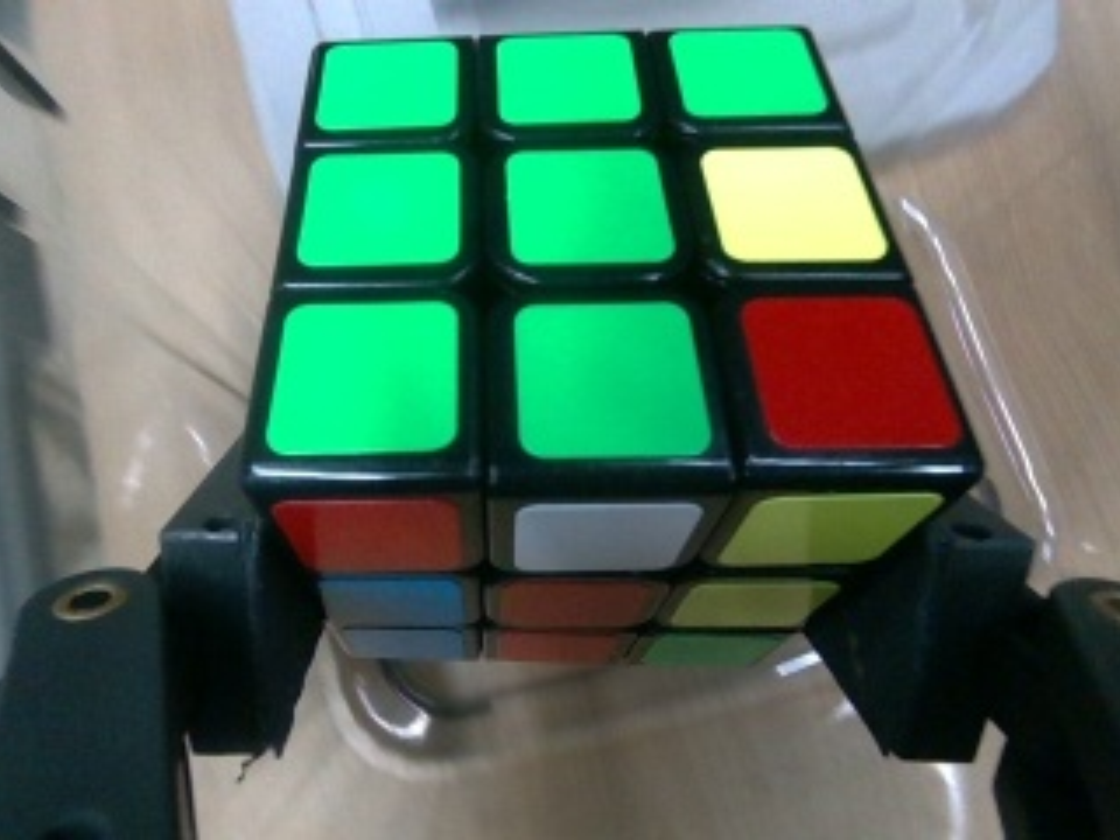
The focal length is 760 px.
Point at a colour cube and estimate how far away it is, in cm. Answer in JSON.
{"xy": [607, 418], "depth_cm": 6.5}
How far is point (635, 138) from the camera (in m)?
0.079
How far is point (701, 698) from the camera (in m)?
0.196
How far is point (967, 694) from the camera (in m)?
0.072
